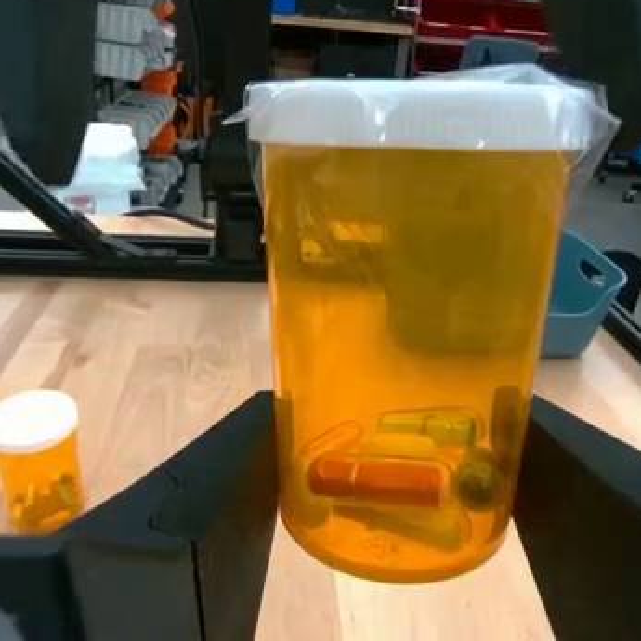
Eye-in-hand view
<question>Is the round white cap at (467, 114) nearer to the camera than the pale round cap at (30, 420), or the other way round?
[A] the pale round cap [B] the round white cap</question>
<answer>[B] the round white cap</answer>
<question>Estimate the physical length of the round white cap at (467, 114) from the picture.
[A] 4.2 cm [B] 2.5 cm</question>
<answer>[A] 4.2 cm</answer>
